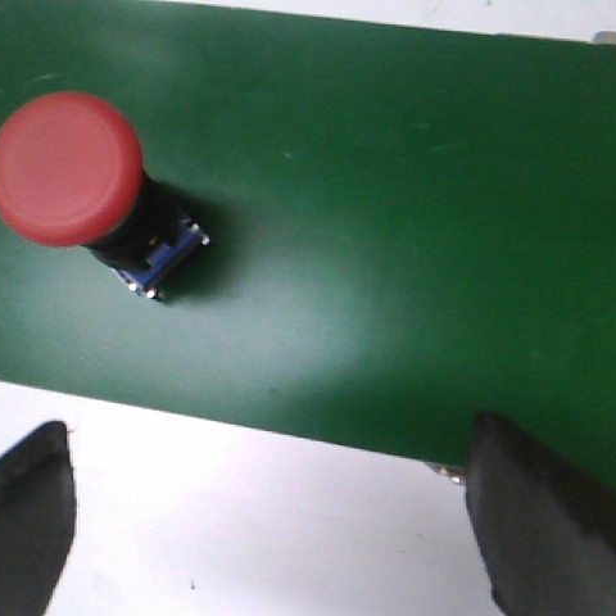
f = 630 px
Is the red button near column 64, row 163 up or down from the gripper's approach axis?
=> up
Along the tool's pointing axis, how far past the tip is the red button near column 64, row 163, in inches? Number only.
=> 1.6
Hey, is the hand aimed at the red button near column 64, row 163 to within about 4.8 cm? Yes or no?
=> no
